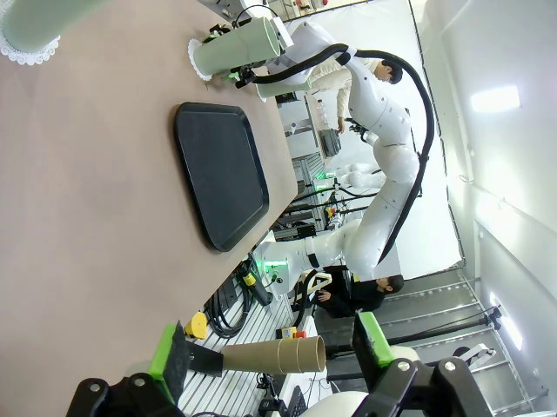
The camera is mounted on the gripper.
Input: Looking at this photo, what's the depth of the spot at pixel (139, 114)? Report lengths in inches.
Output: 15.0 in.
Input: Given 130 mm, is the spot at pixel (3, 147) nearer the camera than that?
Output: No.
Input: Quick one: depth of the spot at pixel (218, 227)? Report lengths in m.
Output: 0.543 m.
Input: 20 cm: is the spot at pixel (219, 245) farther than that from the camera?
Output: Yes.
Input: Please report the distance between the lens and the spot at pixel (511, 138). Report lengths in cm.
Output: 246.8 cm.
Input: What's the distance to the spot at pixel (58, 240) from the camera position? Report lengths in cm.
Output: 23.5 cm.
